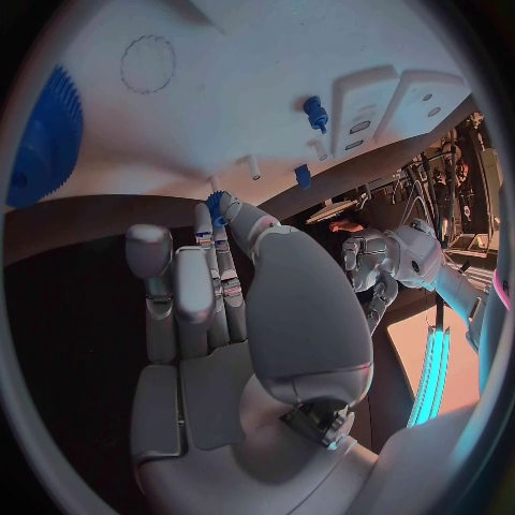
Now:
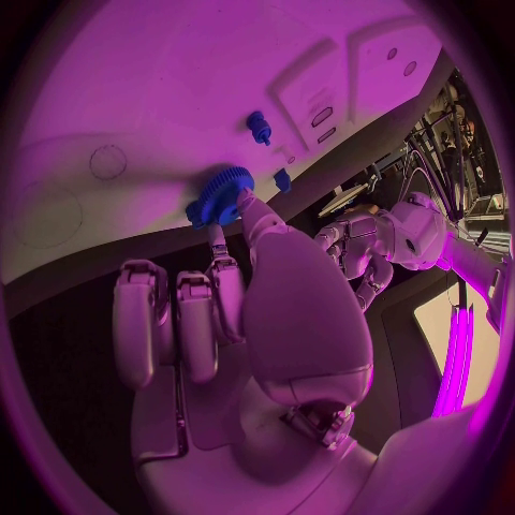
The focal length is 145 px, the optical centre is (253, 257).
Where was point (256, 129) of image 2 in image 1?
[317, 114]
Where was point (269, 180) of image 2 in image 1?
[288, 173]
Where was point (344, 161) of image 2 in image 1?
[350, 174]
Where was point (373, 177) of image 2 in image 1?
[364, 196]
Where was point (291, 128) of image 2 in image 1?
[331, 127]
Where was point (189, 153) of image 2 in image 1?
[242, 108]
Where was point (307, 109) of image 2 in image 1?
[354, 116]
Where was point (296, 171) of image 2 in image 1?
[315, 170]
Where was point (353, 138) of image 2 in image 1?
[366, 155]
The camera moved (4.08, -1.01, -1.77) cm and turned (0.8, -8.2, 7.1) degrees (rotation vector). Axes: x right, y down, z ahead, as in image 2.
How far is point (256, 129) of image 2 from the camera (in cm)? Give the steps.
Match in image 1: (317, 114)
Lens distortion: too large to triangulate
Estimated depth ~ 8.8 cm
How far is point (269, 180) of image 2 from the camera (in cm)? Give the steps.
Match in image 1: (288, 173)
Lens distortion: too large to triangulate
Estimated depth ~ 19.8 cm
